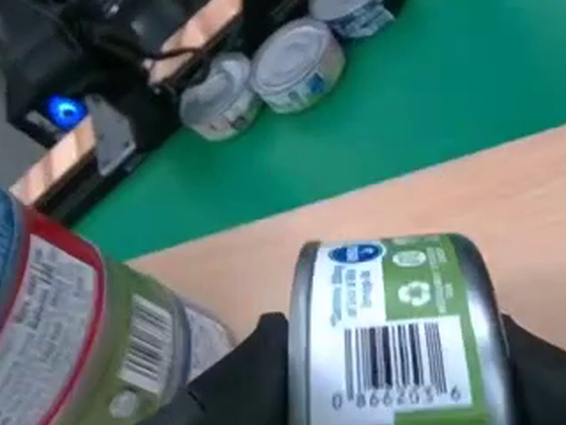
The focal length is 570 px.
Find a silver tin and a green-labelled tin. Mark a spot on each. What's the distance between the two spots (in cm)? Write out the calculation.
Silver tin: at (298, 62), depth ≈ 50.1 cm
Green-labelled tin: at (400, 385), depth ≈ 8.2 cm
Offset in the image plane ≈ 18.5 cm
Depth offset = 50.1 - 8.2 = 41.9 cm
Straight-line distance = √(offset in the image plane² + depth offset²) = √(18.5² + 41.9²) = 45.8 cm
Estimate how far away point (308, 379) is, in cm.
8.4
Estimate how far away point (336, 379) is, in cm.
8.4
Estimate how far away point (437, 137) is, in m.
0.42
